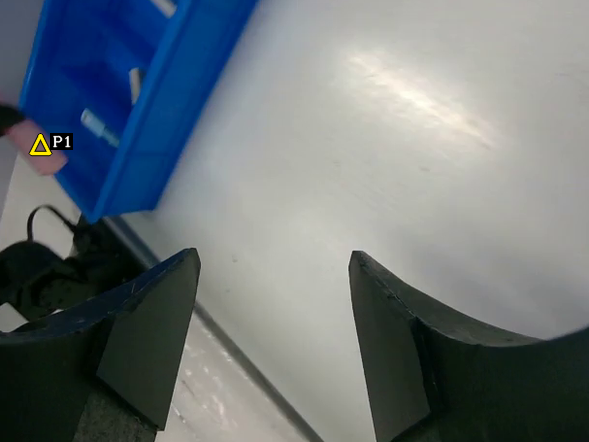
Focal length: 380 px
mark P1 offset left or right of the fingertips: left by 207 millimetres
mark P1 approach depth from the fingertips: 169 millimetres
